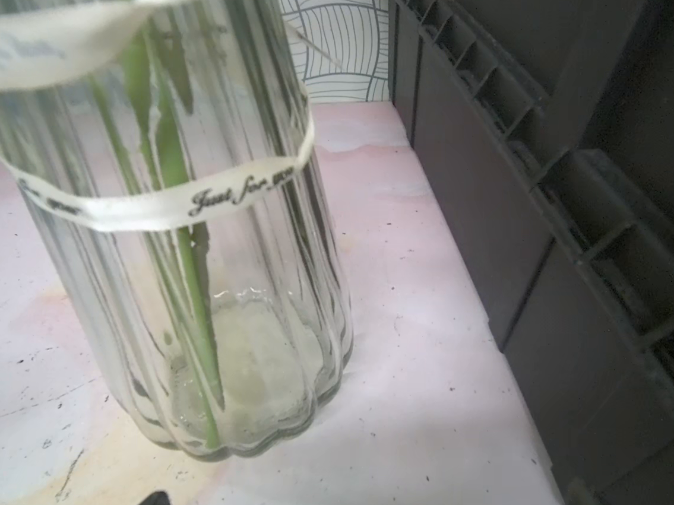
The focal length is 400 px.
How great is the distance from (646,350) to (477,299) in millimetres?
142

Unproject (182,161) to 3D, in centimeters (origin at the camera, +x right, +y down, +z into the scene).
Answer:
(-3.2, -1.7, 8.8)

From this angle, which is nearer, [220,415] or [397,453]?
[220,415]

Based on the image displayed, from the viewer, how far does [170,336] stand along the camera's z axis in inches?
4.55

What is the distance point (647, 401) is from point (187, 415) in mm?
143

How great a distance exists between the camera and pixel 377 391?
18.7 cm

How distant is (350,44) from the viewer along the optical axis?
395 millimetres

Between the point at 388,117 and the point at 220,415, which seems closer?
the point at 220,415

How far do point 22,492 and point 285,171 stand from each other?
6.60 inches

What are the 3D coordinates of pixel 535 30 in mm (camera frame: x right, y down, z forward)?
(74, -76, 148)

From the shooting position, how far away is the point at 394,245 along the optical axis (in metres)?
0.257

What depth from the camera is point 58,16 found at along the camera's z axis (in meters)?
0.069

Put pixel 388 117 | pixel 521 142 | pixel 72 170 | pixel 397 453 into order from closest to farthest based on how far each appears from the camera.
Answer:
pixel 72 170 < pixel 521 142 < pixel 397 453 < pixel 388 117

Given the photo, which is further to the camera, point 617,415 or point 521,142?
point 521,142

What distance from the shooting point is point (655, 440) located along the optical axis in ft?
0.317

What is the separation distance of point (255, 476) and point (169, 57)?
14.7 centimetres

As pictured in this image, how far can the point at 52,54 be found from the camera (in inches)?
2.86

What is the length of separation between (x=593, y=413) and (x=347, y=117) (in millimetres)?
313

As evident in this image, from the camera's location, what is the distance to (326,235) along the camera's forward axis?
0.462 ft

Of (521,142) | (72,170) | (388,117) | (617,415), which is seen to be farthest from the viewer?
(388,117)

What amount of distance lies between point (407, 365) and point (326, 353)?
2.32 inches

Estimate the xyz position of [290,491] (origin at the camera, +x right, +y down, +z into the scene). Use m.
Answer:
(-0.019, 0.091, 0.158)

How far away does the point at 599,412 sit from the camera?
4.62 inches
